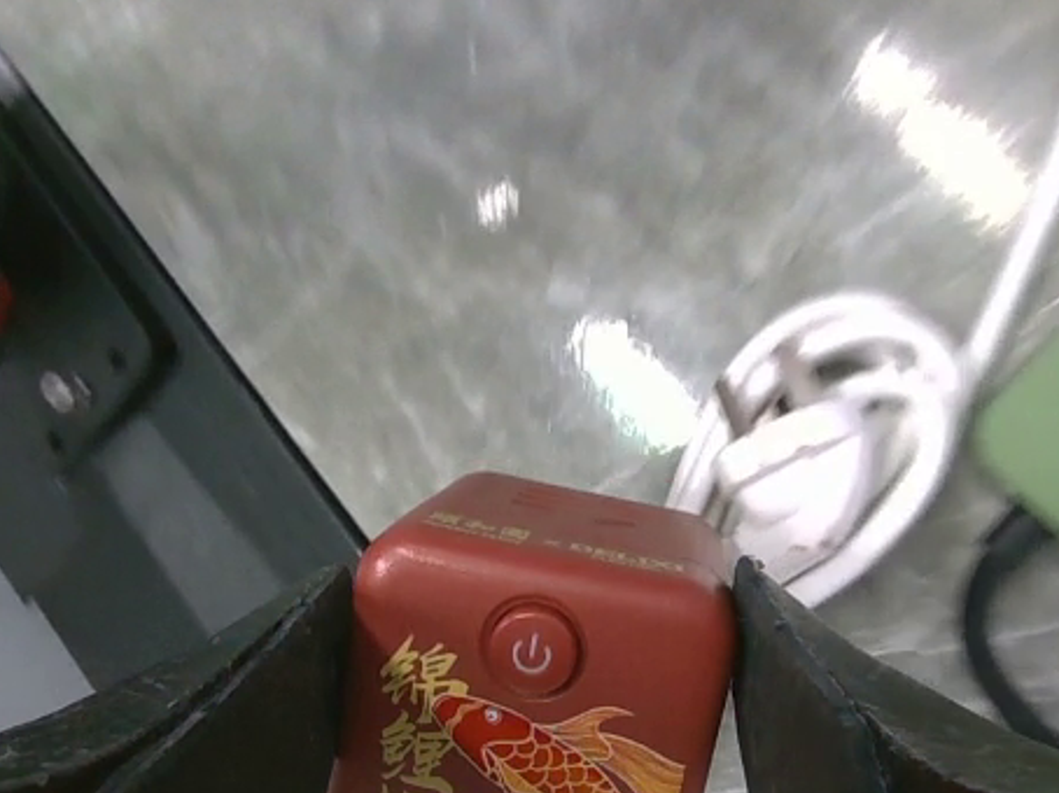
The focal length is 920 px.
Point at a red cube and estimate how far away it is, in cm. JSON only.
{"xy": [530, 717], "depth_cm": 12.7}
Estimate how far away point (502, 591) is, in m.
0.127
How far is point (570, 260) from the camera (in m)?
0.242
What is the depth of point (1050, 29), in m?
0.195
